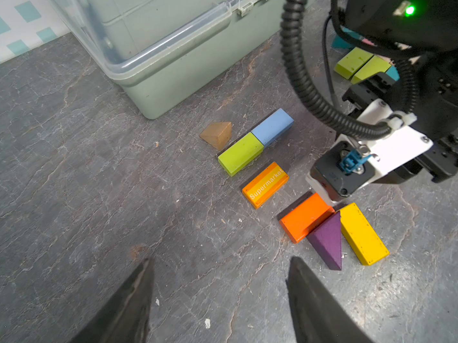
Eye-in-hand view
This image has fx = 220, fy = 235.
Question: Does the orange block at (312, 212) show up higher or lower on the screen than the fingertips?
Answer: In the image, the orange block at (312, 212) appears higher than the fingertips.

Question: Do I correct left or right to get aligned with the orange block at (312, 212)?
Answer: Right, that's it.

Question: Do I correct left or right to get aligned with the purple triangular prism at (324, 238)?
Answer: Right, that's it.

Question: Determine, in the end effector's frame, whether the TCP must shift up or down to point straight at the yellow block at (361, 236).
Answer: For pointing at the yellow block at (361, 236), the required vertical shift in the tool frame is down.

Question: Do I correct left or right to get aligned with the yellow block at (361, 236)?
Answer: Right, that's it.

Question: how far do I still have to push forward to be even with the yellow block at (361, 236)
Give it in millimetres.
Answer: Roughly 115 mm ahead of the tips.

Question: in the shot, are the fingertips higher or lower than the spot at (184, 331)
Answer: The fingertips are higher in the shot.

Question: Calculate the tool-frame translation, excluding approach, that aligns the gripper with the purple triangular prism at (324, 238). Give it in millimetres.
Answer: It's 115 mm right and 97 mm down in the gripper's frame.

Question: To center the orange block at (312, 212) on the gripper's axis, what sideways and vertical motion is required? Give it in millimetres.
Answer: To line the gripper up with the orange block at (312, 212) in its own frame, it should move 111 mm right and 91 mm down.

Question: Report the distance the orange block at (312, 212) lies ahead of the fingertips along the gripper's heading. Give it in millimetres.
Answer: 138 mm ahead.

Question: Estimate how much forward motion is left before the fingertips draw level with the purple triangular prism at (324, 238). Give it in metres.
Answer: 0.107 m forward.

